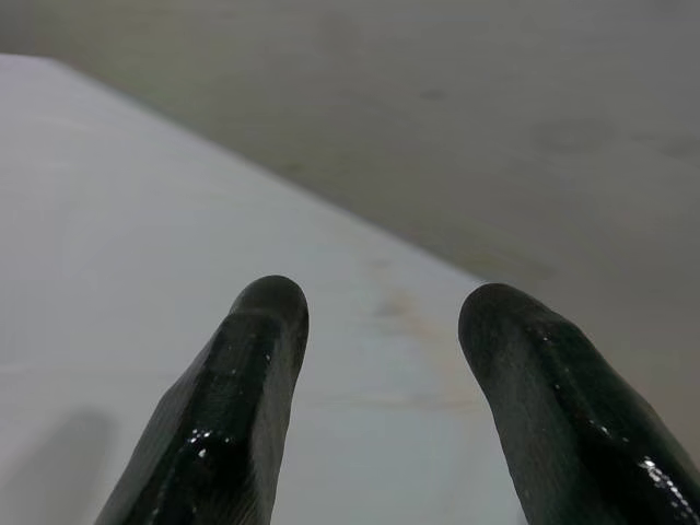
Operator: So how far away from us is point <71, 38> in this picture? (in metres)
Robot: It's 0.905 m away.
Operator: So how far away from us is point <235, 115> in this picture? (in metres)
Robot: It's 0.847 m away.
Operator: So how far away from us is point <264, 96> in this picture? (in metres)
Robot: It's 0.834 m away.
Operator: So how far away from us is point <69, 27> in this picture? (in metres)
Robot: It's 0.900 m away.
Operator: So how far away from us is point <200, 384> in this picture? (in metres)
Robot: It's 0.062 m away.
Operator: So how far away from us is point <586, 361> in this picture? (in metres)
Robot: It's 0.068 m away.
Operator: I want to know how far point <71, 38> is from point <173, 28>. (in metres)
Robot: Close to 0.253 m.
